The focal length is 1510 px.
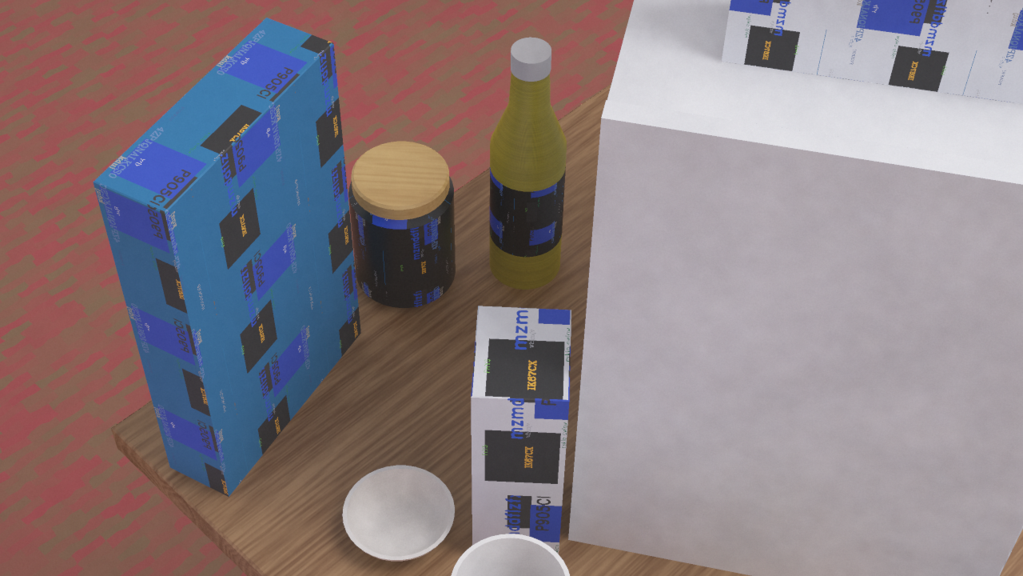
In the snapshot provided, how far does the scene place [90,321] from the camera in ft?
7.976

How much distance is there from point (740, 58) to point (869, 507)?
33.9cm

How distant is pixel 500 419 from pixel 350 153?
1.784 metres

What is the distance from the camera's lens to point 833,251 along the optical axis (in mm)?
830

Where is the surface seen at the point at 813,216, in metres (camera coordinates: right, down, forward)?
(0.162, -0.038, 0.814)

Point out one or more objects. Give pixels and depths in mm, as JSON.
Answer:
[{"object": "jar", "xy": [403, 224], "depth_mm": 1170}, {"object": "box", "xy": [237, 250], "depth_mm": 994}]

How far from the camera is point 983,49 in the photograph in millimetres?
786

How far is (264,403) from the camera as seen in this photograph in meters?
1.116

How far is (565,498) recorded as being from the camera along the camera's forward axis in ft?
3.697

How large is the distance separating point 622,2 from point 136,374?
1.240 meters

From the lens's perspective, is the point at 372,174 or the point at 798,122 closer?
the point at 798,122

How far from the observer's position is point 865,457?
95.6cm

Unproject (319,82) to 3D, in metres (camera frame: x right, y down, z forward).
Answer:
(-0.128, -0.136, 1.007)

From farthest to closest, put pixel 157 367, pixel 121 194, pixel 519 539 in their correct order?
pixel 157 367
pixel 519 539
pixel 121 194

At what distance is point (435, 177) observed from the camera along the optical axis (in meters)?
1.181

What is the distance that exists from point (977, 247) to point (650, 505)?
1.094 feet

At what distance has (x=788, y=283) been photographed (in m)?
0.856

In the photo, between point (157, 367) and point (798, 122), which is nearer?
point (798, 122)
